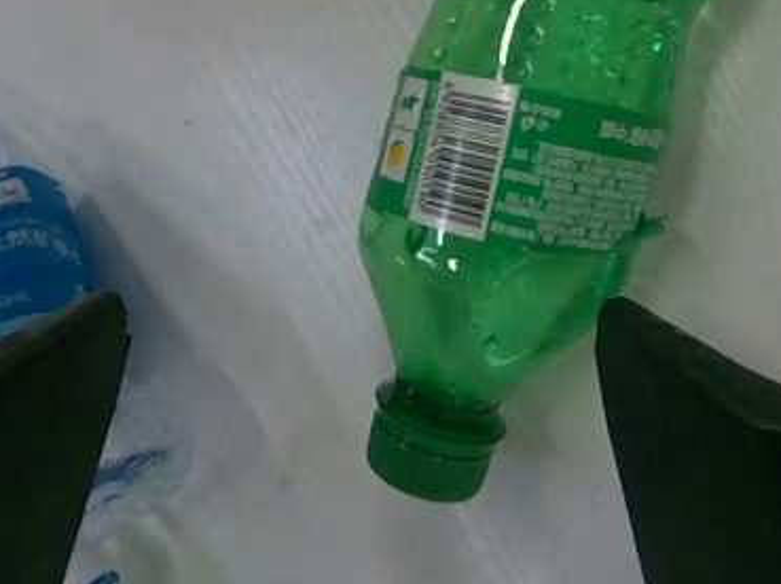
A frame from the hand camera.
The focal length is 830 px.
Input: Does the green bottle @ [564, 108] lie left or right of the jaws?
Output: For the green bottle @ [564, 108], it's right.
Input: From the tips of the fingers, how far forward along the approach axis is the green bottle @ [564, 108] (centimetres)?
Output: 3.6 cm or so.
